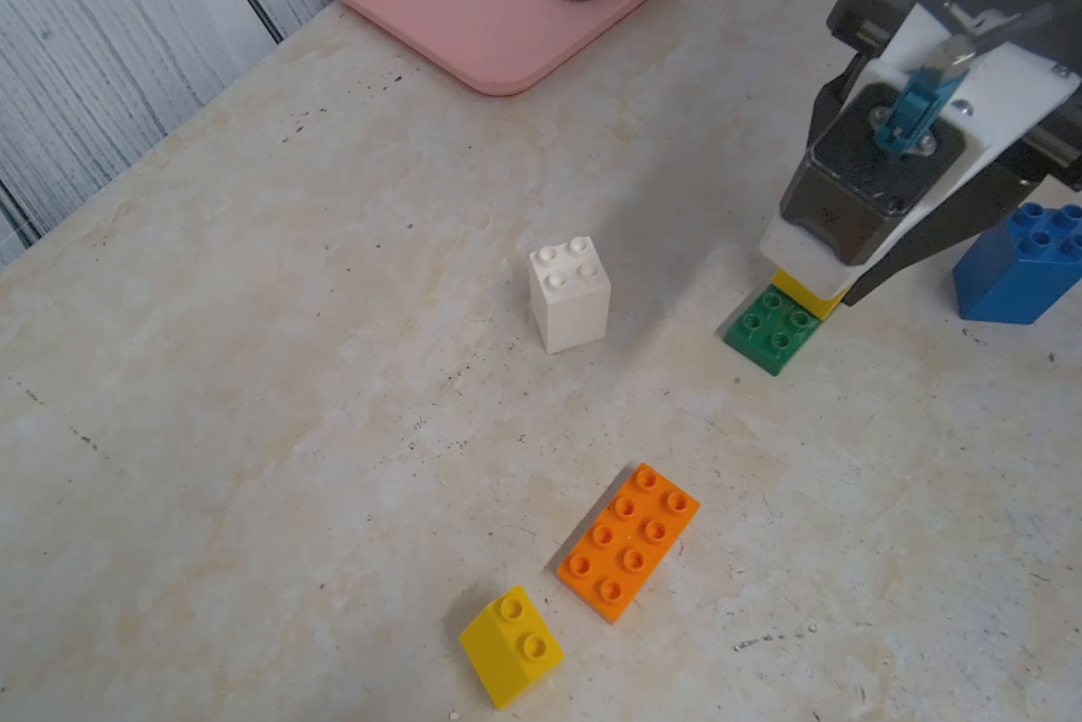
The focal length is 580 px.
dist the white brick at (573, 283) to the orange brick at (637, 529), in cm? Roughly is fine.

Approximately 11 centimetres.

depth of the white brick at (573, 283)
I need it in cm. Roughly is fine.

Roughly 27 centimetres.

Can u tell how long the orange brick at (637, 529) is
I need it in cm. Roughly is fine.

around 6 centimetres

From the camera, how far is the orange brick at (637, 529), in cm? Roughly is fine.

Approximately 25 centimetres.

